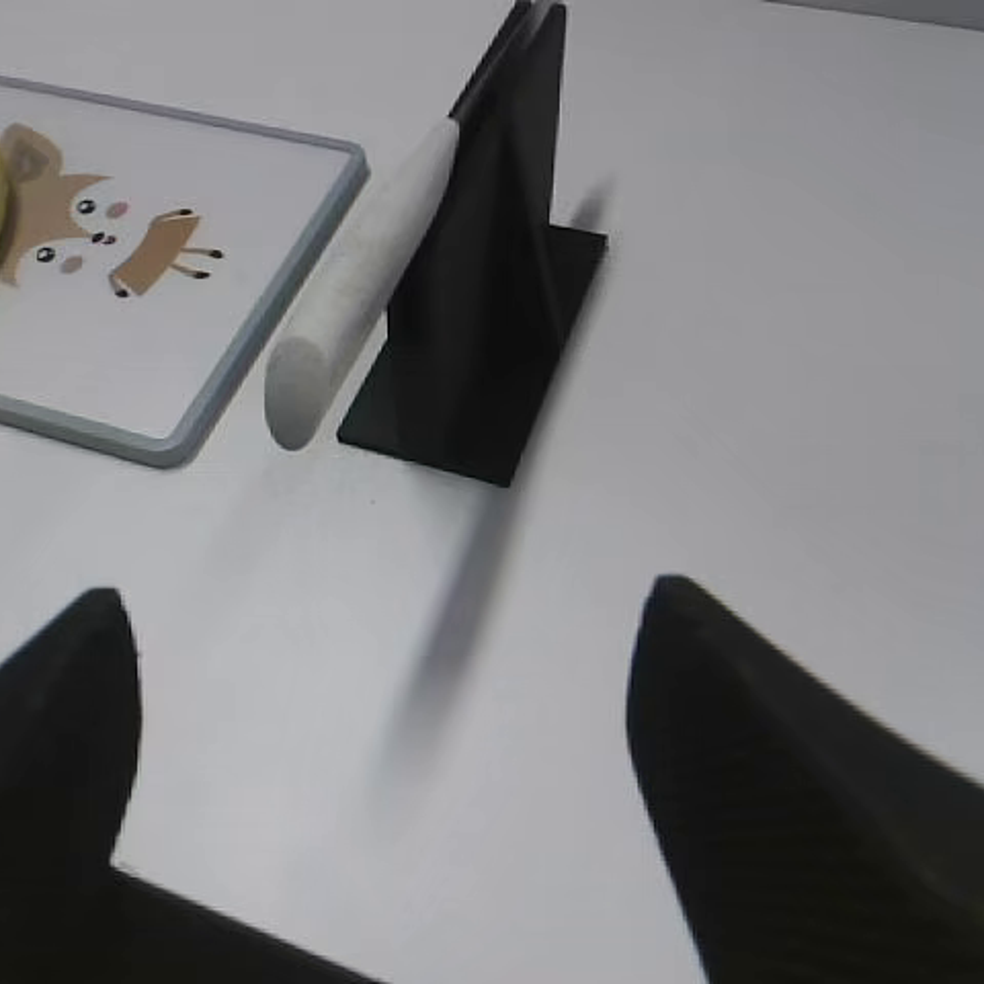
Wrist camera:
From the image, the width of the knife handle near [353, 288] is estimated at 2.2 cm.
For the stand near [484, 310] versus the knife handle near [353, 288], closer to the camera is the knife handle.
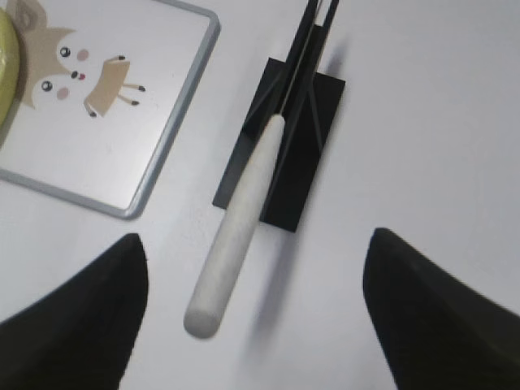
From the image, the width of the handle near [240, 218] is estimated at 1.8 cm.
